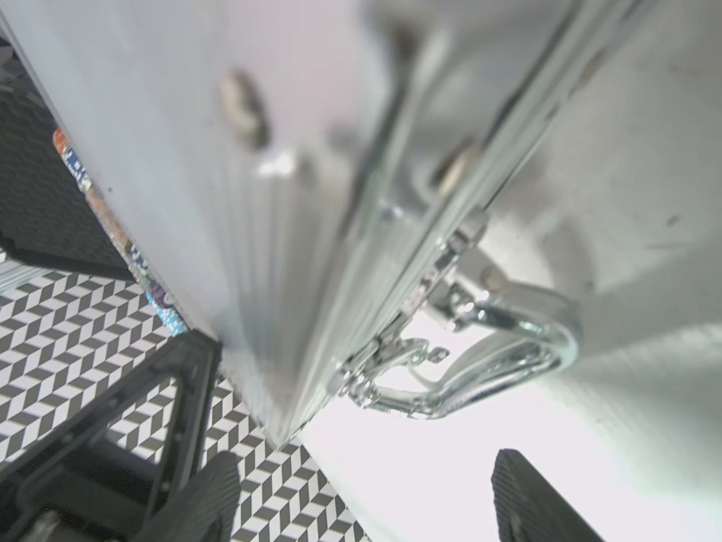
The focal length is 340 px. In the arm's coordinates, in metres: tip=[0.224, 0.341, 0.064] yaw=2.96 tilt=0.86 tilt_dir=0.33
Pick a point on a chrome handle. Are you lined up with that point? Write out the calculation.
Chrome handle: at (496, 369)
Spot straight below the gripper: (466, 322)
Gap right in the picture ≈ 0.016 m
Gap up in the picture ≈ -0.005 m
Picture right, in the arm's axes = (cos(yaw), sin(yaw)) = (cos(2.96), sin(2.96)) = (-0.984, 0.181)
Picture up, in the arm's axes = (-sin(yaw), cos(yaw)) = (-0.181, -0.984)
Move = gap right × picture right + gap up × picture up = 0.016 × (-0.984, 0.181) + (-0.005) × (-0.181, -0.984) = (-0.015, 0.008) m
Goal = tip + move = (0.224, 0.341) + (-0.015, 0.008) = (0.209, 0.349) m
Distance to move = √((-0.015)² + 0.008²) = 0.017 m
Lined up (within 0.02 m)? 0.017 < 0.02, so yes
